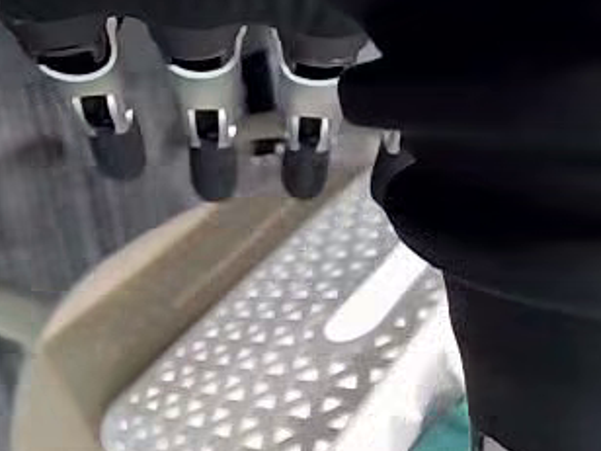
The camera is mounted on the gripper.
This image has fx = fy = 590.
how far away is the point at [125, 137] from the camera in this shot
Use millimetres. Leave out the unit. 170
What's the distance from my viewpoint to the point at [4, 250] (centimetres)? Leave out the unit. 61.4
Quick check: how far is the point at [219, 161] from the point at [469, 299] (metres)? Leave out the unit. 0.118
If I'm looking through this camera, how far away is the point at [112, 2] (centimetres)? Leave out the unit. 10.3
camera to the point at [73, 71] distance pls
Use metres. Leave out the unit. 0.143
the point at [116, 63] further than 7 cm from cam yep
